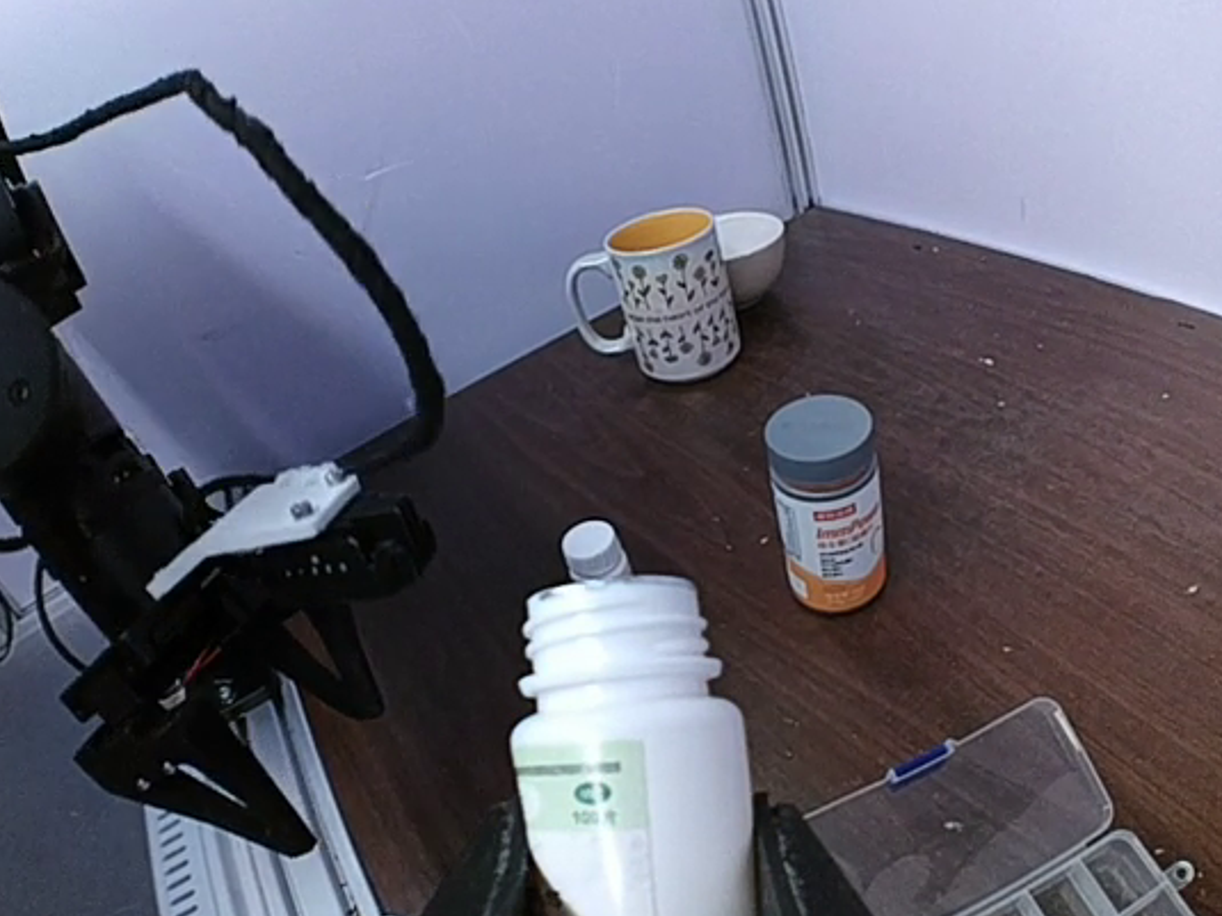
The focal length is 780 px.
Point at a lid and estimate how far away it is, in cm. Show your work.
Location: (816, 435)
Opposite edges: (766, 439), (873, 439)
Size in the image = 873 - 766 = 107 px
Actual size: about 5.0 cm
Distance from the camera = focal length * actual size / size in the image = 780 * 5.0 / 107 = 36.4 cm
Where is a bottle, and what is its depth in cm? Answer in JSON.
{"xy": [629, 759], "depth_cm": 7.6}
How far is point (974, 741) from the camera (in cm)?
30.7
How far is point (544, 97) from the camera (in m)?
0.722
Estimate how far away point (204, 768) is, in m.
0.204
